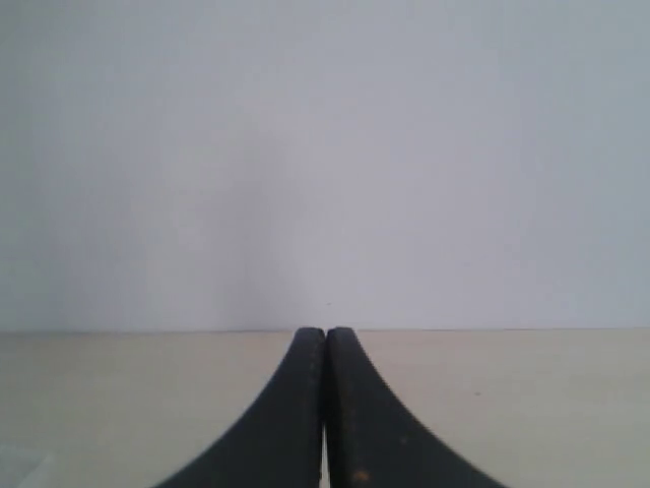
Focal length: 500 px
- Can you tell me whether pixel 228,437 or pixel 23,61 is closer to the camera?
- pixel 228,437
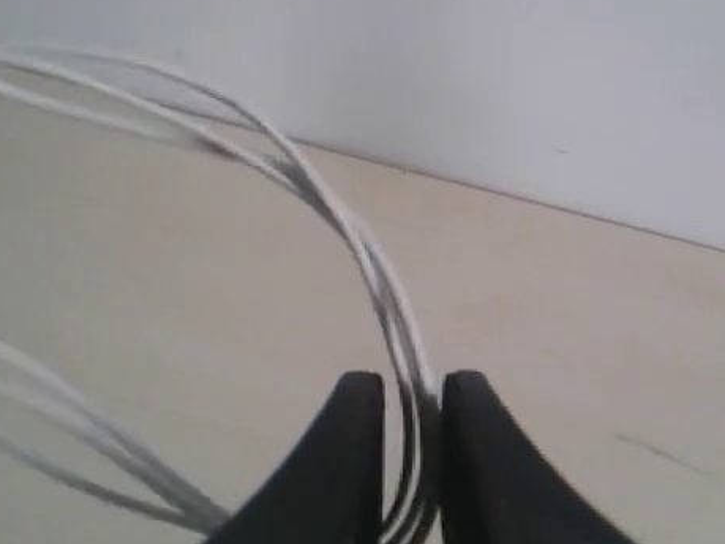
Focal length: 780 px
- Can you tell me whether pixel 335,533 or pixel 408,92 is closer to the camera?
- pixel 335,533
